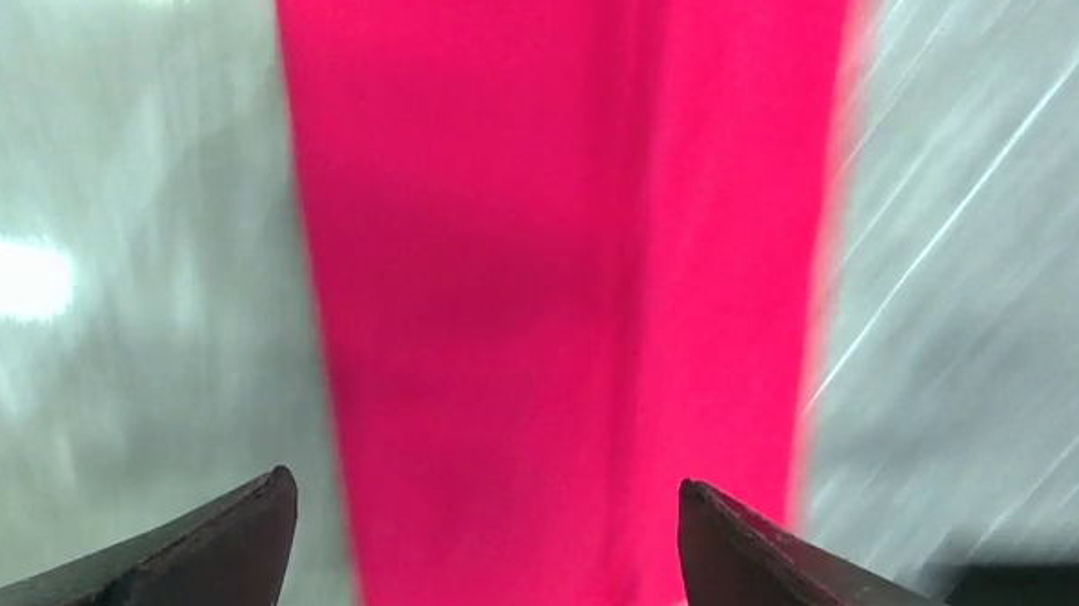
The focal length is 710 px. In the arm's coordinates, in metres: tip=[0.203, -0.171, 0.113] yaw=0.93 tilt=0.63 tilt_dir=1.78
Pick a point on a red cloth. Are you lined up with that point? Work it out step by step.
Red cloth: at (561, 166)
Going straight down, the gripper lands at: (360, 342)
Gap right in the image ≈ 0.070 m
Gap up in the image ≈ 0.053 m
Image right, in the arm's axes = (cos(yaw), sin(yaw)) = (cos(0.93), sin(0.93)) = (0.598, 0.802)
Image up, in the arm's axes = (-sin(yaw), cos(yaw)) = (-0.802, 0.598)
Move = gap right × image right + gap up × image up = 0.070 × (0.598, 0.802) + 0.053 × (-0.802, 0.598) = (-0.001, 0.088) m
New position = tip + move = (0.203, -0.171) + (-0.001, 0.088) = (0.202, -0.083) m
Length of the move = √((-0.001)² + 0.088²) = 0.088 m
Lined up (within 0.02 m)? 0.088 ≥ 0.02, so no
